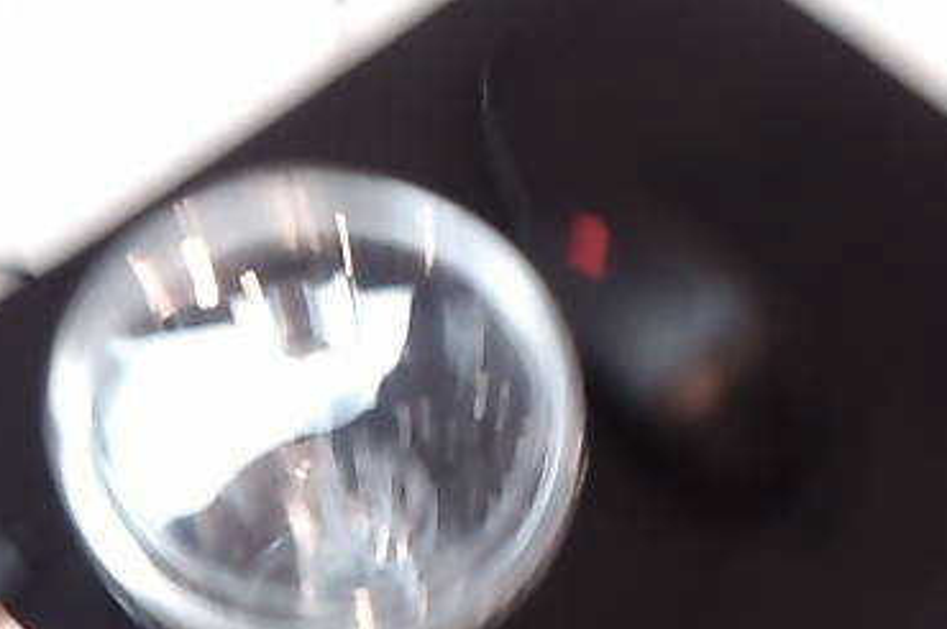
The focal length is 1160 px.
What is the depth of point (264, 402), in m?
0.209
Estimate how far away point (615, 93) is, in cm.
41.7
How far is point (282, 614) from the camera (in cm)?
19.6
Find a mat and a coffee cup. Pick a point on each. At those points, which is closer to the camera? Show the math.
Mat: at (843, 625), depth ~ 33.7 cm
Coffee cup: at (310, 443), depth ~ 20.8 cm
Comparison: 20.8 < 33.7
Closer to the camera: coffee cup
